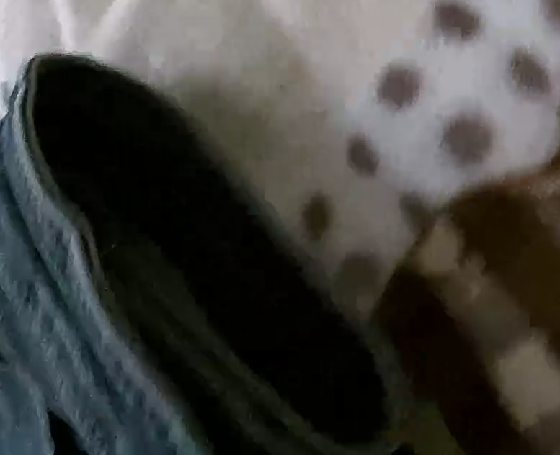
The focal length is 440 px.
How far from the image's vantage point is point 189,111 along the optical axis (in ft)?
0.45

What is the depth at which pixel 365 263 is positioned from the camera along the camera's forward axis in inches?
4.43

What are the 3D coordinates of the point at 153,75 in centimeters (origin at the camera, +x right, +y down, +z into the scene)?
(-4.1, -5.4, 14.3)

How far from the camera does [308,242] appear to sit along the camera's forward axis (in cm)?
12.1

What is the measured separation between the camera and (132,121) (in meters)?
0.12

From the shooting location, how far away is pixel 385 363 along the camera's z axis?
10.6 cm

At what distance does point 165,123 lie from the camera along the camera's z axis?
5.00 inches

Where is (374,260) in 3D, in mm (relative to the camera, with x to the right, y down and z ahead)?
(24, 8, 111)

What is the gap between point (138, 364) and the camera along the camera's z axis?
73 mm

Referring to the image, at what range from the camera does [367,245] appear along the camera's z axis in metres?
0.11

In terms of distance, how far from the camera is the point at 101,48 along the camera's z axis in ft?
0.51
